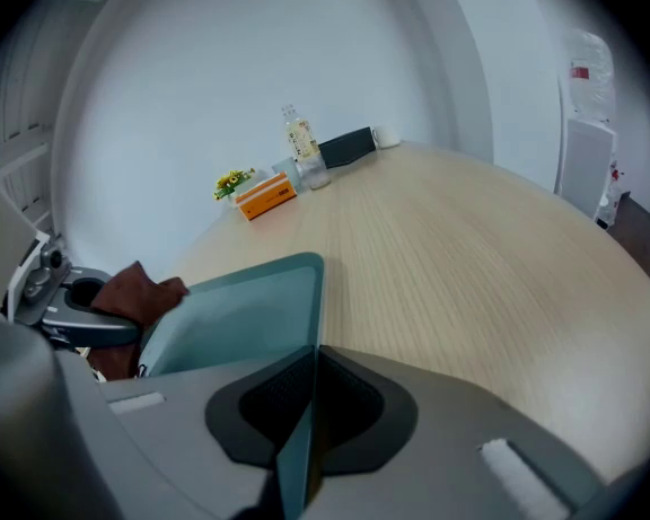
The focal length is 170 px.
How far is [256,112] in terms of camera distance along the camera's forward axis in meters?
0.602

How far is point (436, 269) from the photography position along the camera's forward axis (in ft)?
0.412

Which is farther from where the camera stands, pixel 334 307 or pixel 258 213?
pixel 258 213

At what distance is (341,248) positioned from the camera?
194 millimetres

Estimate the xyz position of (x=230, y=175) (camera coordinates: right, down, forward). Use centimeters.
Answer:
(-43.1, -39.4, 68.0)

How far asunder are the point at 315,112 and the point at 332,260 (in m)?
0.777

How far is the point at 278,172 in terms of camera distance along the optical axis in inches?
20.22

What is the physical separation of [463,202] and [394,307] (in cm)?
17.0

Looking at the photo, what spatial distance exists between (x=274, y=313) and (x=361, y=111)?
33.69 inches

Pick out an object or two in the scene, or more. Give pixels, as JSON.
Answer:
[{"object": "cloth", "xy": [134, 294]}]

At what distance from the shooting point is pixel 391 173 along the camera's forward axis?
0.332 m

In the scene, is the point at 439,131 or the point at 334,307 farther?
the point at 439,131

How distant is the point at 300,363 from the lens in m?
0.086

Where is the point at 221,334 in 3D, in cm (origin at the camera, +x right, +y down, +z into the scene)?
(-10.6, 7.7, 15.0)

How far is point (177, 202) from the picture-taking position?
0.868 m

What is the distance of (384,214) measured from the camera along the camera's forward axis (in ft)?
0.704

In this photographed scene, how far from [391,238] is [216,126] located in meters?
0.982

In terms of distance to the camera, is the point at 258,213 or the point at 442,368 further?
the point at 258,213
